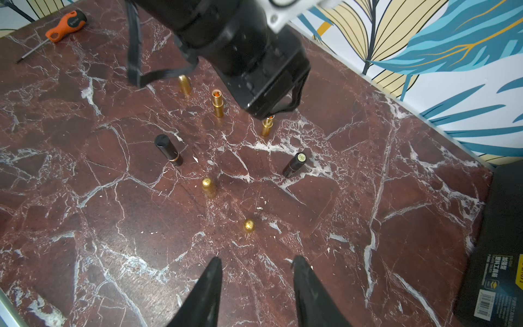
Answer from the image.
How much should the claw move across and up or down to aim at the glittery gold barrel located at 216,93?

Left: 7.4 cm / up: 4.2 cm.

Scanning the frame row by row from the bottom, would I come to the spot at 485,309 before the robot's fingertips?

Yes.

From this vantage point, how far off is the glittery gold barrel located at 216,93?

32.9 cm.

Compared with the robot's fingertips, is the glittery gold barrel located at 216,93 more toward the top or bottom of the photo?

Top.

